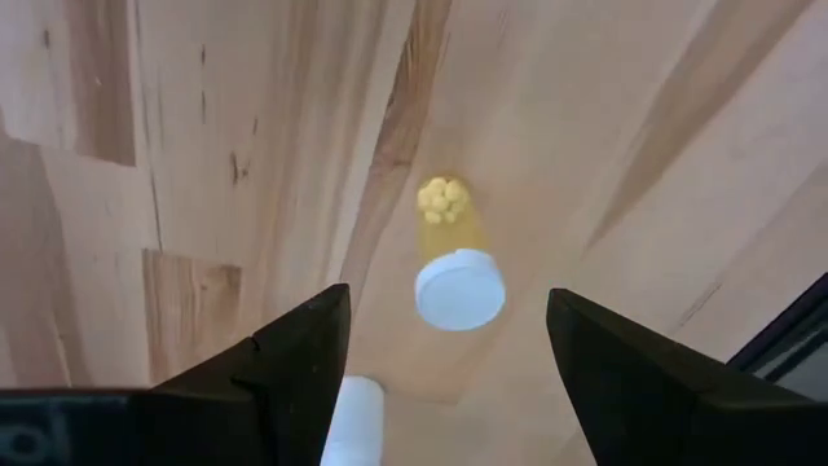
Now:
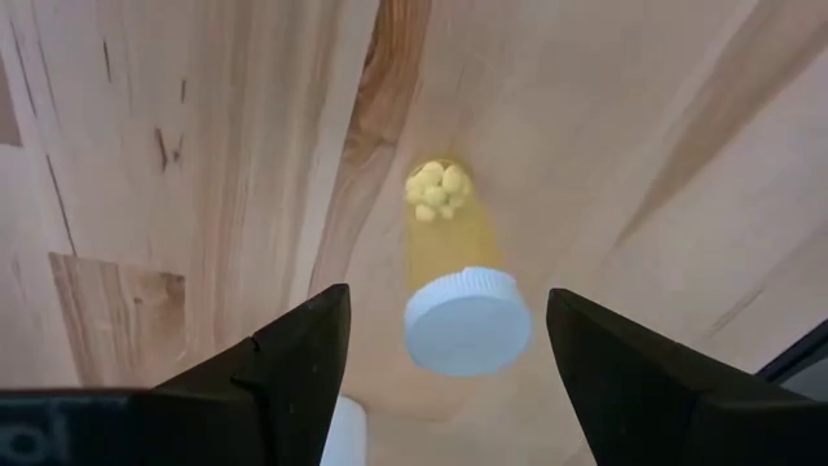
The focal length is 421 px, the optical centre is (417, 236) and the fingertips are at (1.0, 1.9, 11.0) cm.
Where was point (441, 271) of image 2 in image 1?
[442, 254]
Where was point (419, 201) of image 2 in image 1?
[428, 208]
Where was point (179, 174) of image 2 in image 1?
[245, 187]
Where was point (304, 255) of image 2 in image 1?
[337, 253]
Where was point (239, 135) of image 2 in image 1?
[293, 158]
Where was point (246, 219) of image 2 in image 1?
[294, 223]
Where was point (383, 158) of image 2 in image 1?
[400, 175]
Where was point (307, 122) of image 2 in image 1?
[344, 150]
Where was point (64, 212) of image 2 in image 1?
[157, 217]
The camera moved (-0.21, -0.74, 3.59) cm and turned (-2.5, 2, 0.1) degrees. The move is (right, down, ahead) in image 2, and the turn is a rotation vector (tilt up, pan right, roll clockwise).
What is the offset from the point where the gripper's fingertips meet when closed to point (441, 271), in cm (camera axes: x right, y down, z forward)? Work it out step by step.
Same point in image 1: (442, 254)
Lens distortion: small
Without the rotation = (442, 254) rotated by (2.5, -2, -0.1) degrees = (427, 236)
Shift in y = 236 - 271 = -35 px
Pixels from centre = 236 - 236 = 0 px
Depth = (focal length * move down - pixels from centre * move ahead) / shift = (421 * (-0.74) - 0 * 3.59) / (-35) = (-311.54 - 0) / (-35) = -311.54 / (-35) = 8.9 cm
Right of the camera = (x - centre x) * depth / focal length = (441 - 417) * 8.9 / 421 = 0.5 cm
Down from the camera = (y - centre y) * depth / focal length = (271 - 236) * 8.9 / 421 = 0.7 cm
From the fingertips = (right, down, depth) - fingertips = (0.5, 0.7, 8.9) - (1.0, 1.9, 11.0) = (-0.5, -1.2, -2.1) cm
Between the fingers? maybe
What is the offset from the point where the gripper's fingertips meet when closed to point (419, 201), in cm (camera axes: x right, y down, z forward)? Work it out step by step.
Same point in image 1: (428, 208)
Lens distortion: small
Without the rotation = (428, 208) rotated by (2.5, -2, -0.1) degrees = (413, 189)
Shift in y = 189 - 201 = -12 px
Pixels from centre = 189 - 236 = -47 px
Depth = (focal length * move down - pixels from centre * move ahead) / shift = (421 * (-0.74) - (-47) * 3.59) / (-12) = (-311.54 - (-168.73)) / (-12) = -142.81 / (-12) = 11.9 cm
Right of the camera = (x - centre x) * depth / focal length = (419 - 417) * 11.9 / 421 = 0.1 cm
Down from the camera = (y - centre y) * depth / focal length = (201 - 236) * 11.9 / 421 = -1.0 cm
From the fingertips = (right, down, depth) - fingertips = (0.1, -1.0, 11.9) - (1.0, 1.9, 11.0) = (-0.9, -2.9, 0.9) cm
Between the fingers? no
